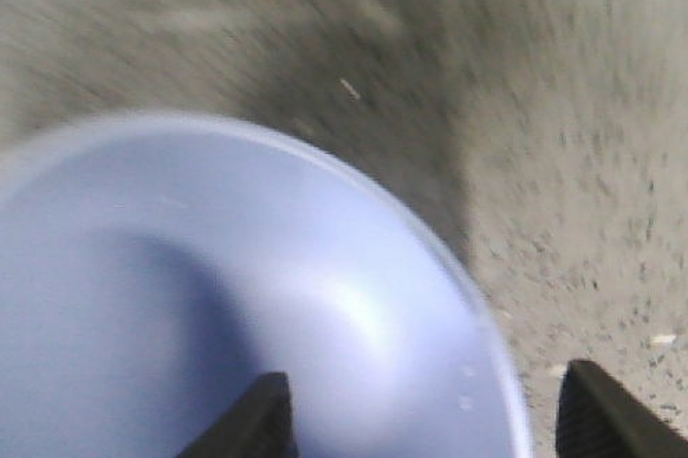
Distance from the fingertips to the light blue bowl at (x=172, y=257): 11.7cm.
